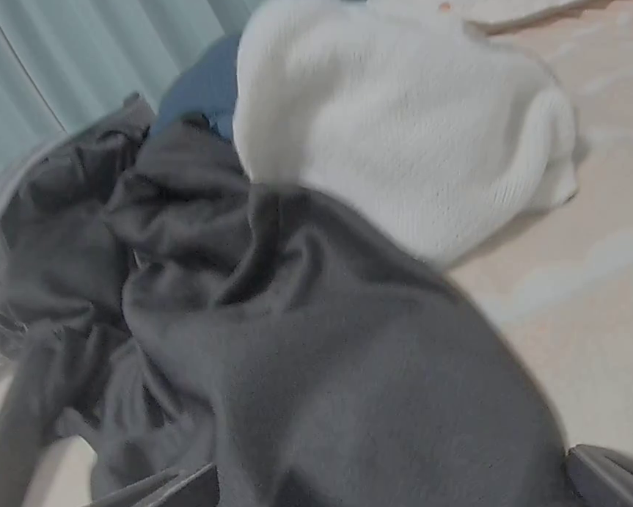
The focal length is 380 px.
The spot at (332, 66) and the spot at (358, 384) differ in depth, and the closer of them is the spot at (358, 384).
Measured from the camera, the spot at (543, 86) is 14 cm away.
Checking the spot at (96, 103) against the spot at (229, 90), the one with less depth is the spot at (229, 90).
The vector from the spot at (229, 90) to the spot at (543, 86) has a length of 17 cm.
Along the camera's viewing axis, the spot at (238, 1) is 115 cm out.
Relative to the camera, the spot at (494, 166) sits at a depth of 12 cm.
